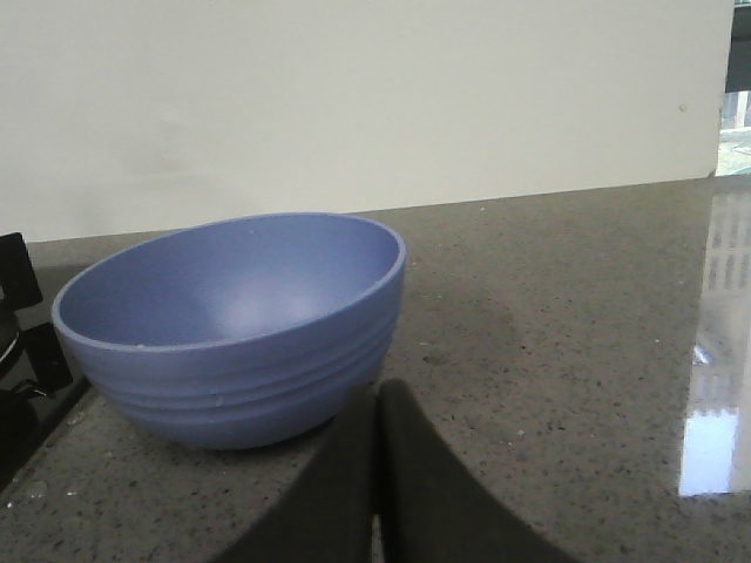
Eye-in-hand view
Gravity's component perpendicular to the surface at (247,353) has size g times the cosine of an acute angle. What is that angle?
75 degrees
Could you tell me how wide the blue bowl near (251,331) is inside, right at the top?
142 mm
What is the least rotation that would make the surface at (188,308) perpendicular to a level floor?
21 degrees
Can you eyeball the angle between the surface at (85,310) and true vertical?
16 degrees
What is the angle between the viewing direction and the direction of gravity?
66 degrees
